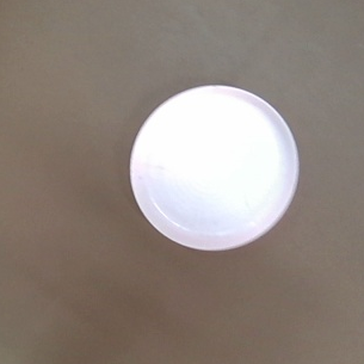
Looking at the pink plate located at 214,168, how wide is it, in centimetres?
Looks like 18.8 cm.
